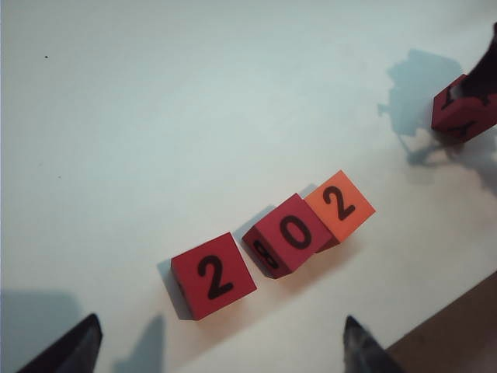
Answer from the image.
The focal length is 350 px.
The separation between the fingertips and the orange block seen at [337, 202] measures 23 centimeters.
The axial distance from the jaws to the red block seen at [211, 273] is 14 centimeters.
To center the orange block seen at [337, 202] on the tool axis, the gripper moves 8 centimeters to the right and 8 centimeters down.
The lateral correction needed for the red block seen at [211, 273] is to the left.
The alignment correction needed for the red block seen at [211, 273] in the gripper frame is 3 centimeters to the left and 11 centimeters down.
